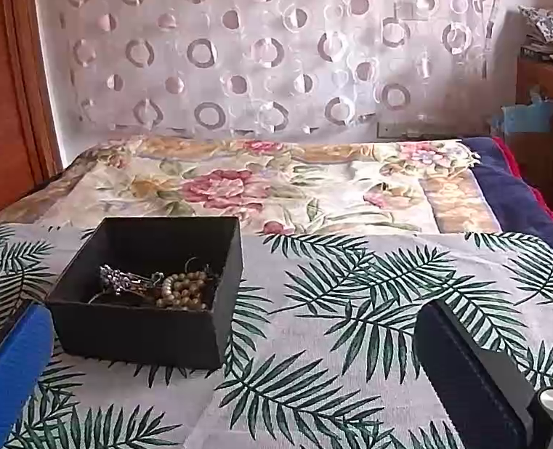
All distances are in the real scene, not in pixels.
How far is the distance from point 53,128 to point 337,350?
235.3 cm

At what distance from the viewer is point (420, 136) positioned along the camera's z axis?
7.047 ft

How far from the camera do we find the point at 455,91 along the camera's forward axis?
201.5 cm

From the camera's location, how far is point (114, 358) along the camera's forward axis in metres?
0.31

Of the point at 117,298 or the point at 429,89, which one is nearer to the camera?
the point at 117,298

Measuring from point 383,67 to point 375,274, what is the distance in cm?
186.4

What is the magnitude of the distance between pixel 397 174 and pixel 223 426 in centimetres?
113.4

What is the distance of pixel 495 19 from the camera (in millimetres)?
1843

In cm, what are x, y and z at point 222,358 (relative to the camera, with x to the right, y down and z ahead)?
(-3.7, 9.7, 31.0)

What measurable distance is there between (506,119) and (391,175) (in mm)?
767

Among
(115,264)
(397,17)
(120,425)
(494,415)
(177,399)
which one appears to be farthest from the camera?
(397,17)

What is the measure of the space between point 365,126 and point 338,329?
1.97 meters

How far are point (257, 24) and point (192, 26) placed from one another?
0.32 meters

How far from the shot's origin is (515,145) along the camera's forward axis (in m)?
1.65

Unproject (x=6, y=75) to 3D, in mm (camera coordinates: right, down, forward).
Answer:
(-837, -454, 1156)

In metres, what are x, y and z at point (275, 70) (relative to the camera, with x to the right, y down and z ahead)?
(0.004, -0.743, 2.078)

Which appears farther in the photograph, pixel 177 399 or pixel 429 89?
pixel 429 89

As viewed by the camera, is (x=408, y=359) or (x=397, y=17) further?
(x=397, y=17)

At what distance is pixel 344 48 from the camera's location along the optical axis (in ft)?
6.58

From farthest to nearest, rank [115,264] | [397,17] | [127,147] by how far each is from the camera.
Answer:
[397,17], [127,147], [115,264]

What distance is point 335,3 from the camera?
1904 mm

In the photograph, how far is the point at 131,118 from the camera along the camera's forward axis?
223.9 centimetres

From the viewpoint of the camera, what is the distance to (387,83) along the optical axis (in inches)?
81.11
